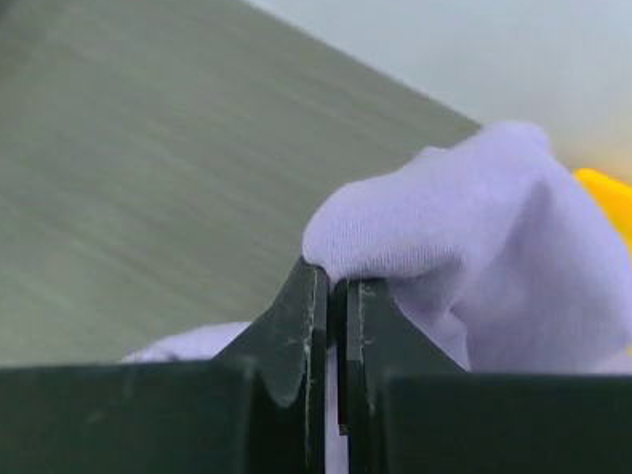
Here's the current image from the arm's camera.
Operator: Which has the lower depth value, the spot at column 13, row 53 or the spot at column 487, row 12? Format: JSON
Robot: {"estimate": "spot at column 487, row 12"}
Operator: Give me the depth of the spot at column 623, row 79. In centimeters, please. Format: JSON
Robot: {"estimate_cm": 51.2}
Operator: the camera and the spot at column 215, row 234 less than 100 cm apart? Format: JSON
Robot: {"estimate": true}
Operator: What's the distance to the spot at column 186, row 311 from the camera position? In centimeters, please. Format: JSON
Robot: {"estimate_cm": 58.0}
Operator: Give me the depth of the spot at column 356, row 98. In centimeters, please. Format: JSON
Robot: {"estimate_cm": 66.7}
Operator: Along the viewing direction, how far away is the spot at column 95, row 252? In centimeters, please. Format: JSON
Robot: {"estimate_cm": 59.2}
